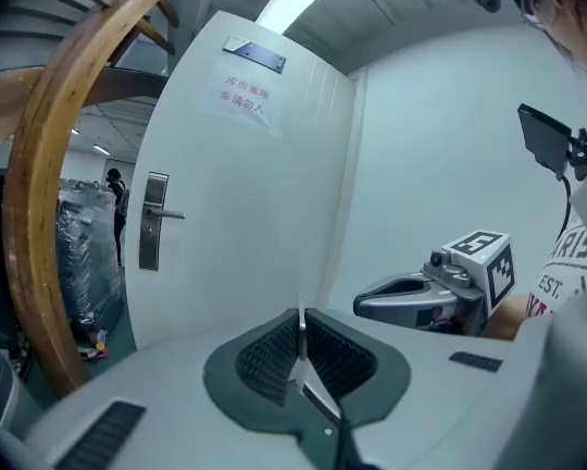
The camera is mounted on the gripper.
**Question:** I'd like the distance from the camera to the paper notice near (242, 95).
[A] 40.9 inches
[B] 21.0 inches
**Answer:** B

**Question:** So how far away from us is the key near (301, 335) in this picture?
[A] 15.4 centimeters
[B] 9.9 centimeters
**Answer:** B

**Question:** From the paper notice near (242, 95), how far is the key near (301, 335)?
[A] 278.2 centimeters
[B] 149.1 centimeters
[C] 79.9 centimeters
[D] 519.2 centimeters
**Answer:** C

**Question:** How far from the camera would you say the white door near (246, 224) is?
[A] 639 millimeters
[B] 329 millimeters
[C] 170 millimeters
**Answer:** A

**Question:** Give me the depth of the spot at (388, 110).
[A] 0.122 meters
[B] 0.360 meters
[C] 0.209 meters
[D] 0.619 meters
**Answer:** D

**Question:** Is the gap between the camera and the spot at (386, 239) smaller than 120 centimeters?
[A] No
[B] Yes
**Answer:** B

